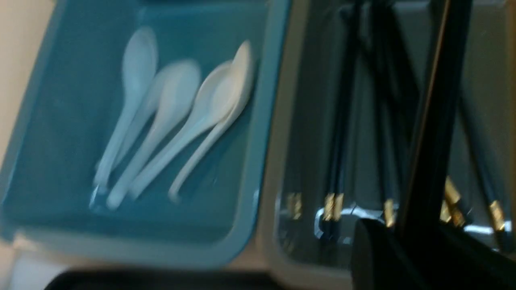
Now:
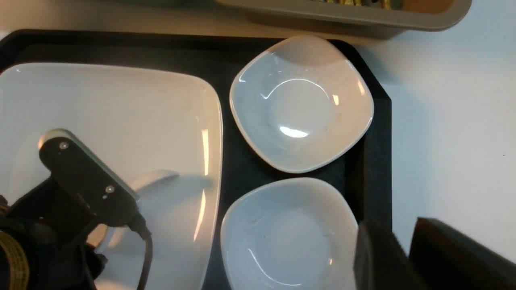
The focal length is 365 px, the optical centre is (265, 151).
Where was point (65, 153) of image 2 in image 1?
moved
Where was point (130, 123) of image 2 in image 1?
out of view
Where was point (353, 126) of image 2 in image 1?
out of view
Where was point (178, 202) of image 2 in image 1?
out of view
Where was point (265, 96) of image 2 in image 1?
out of view
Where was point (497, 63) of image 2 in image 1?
out of view
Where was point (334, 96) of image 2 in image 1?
out of view
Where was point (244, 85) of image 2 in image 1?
out of view
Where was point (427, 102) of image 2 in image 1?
out of view
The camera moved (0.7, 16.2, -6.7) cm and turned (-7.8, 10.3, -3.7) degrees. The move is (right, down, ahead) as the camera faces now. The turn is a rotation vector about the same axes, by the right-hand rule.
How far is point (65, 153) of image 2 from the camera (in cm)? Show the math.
Match in image 1: it moved, so can't triangulate
Depth by eye ≈ 23.4 cm
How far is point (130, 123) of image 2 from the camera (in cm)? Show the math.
Match in image 1: out of view, so can't triangulate
Depth by eye ≈ 38.5 cm
